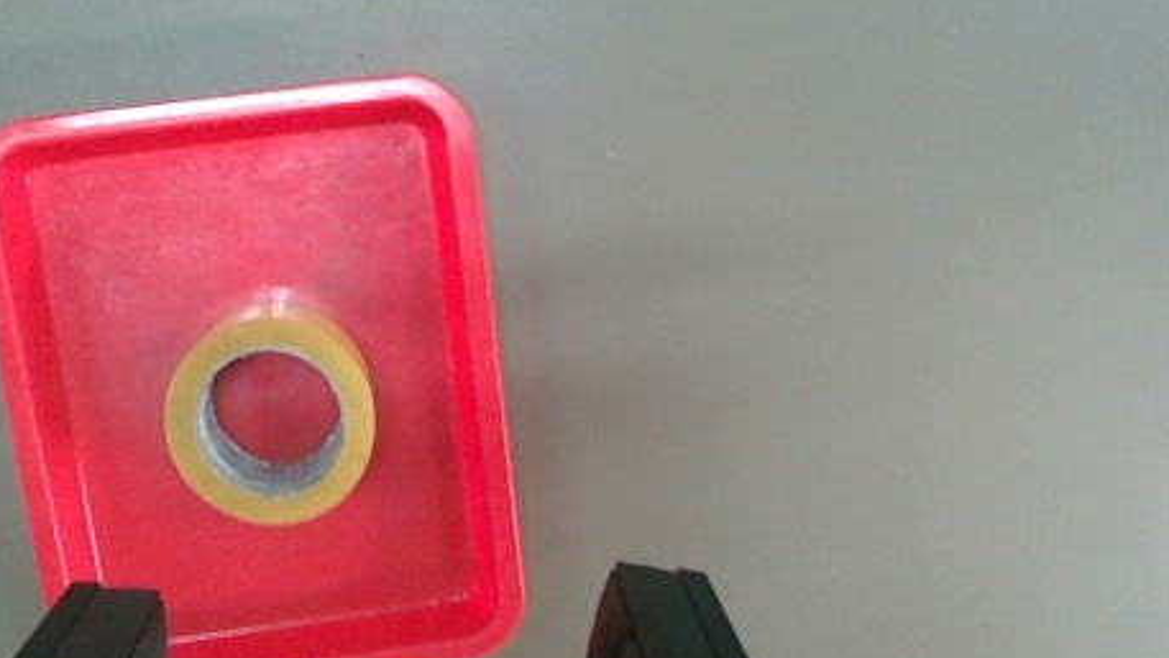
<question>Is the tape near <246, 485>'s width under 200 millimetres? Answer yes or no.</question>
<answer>Yes</answer>
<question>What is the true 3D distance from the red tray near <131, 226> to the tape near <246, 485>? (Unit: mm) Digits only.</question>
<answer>156</answer>
